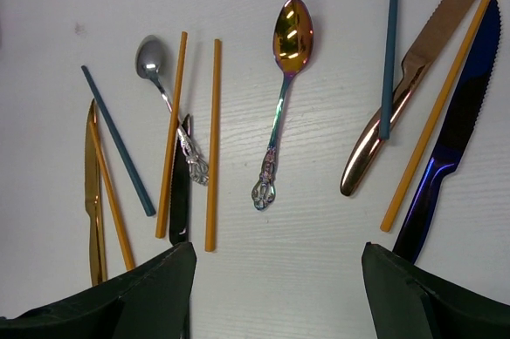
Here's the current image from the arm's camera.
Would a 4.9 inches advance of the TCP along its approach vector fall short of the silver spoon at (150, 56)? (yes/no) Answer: yes
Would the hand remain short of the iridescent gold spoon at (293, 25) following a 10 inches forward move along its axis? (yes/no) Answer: no
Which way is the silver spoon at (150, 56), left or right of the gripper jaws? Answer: left
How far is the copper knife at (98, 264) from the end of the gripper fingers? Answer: roughly 10.9 inches
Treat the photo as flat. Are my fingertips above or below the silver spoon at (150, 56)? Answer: below
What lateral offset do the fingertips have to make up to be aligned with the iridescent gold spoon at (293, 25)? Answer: right 0.5 inches
